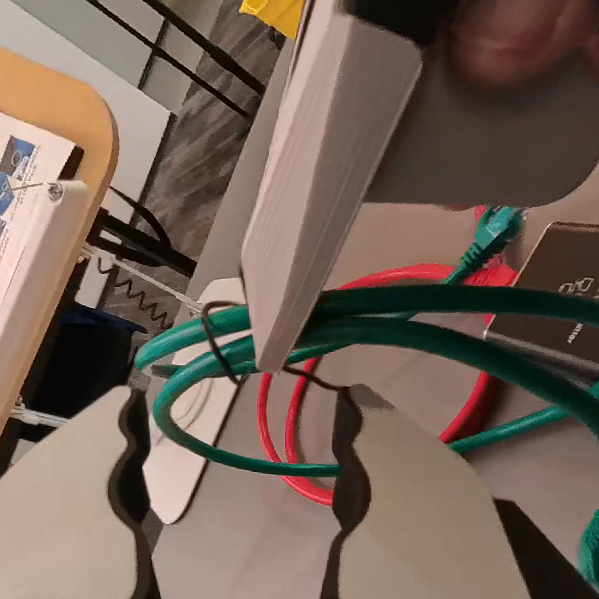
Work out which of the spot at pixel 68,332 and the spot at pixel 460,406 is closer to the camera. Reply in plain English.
The nearer one is the spot at pixel 460,406.
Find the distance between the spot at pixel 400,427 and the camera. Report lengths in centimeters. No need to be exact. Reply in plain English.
Maybe 11 cm.
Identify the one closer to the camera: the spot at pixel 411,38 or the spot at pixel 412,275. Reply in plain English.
Should be the spot at pixel 411,38.
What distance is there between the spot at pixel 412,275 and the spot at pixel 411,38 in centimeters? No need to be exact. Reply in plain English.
Just about 22 cm.
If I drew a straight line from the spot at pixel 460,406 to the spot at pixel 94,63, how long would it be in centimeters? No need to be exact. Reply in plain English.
They're about 506 cm apart.
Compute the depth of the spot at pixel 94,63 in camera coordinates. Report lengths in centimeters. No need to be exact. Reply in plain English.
It's 468 cm away.
